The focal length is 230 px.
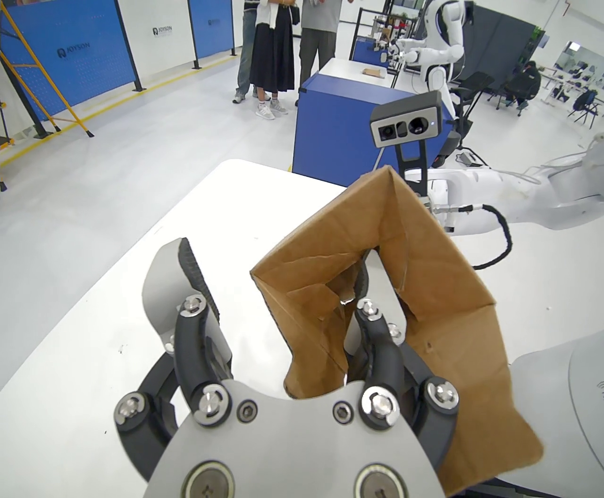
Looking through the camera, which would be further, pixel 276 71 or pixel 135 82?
pixel 135 82

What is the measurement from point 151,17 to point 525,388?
14.496ft

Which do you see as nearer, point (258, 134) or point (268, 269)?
point (268, 269)

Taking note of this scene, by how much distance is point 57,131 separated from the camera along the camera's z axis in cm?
201.7

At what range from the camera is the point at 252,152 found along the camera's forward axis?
2.064 meters

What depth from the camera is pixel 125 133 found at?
2095 millimetres

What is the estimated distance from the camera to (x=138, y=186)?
1.619m

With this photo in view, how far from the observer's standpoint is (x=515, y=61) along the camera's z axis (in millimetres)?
3734

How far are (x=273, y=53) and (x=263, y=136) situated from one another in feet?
2.621

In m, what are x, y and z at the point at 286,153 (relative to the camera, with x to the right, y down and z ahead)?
(-0.067, -0.948, 2.104)

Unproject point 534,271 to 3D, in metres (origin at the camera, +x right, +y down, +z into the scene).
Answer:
(1.710, 0.116, 1.486)

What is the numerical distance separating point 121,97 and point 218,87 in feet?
4.142

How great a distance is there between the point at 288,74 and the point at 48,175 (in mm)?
2349

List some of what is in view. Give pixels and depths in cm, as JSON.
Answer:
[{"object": "carton", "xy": [448, 302], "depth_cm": 11.2}, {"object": "blue cabinet", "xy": [330, 123], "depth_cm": 94.5}]

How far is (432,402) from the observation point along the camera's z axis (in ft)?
0.224

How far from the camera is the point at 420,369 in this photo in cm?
8.0

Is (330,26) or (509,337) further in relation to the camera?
(330,26)

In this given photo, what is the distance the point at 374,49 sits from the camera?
208.7 cm
